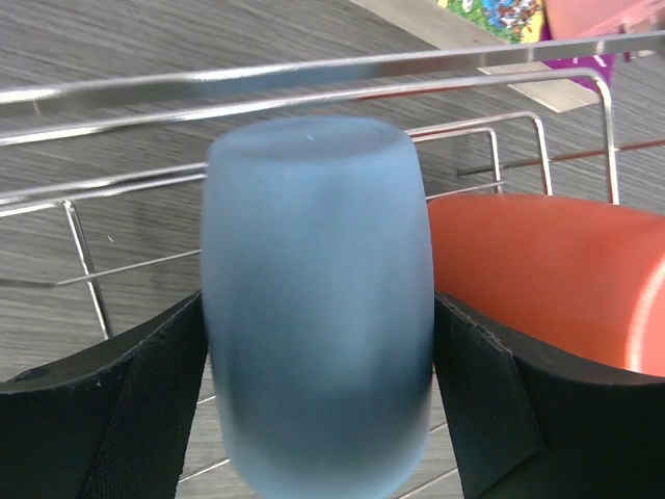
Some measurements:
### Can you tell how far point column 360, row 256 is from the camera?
9.8 cm.

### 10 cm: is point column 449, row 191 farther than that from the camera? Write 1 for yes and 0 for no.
1

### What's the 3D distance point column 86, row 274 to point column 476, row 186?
20.4 cm.

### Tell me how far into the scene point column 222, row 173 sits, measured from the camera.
10.2 cm.

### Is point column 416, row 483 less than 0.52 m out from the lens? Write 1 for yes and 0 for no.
1

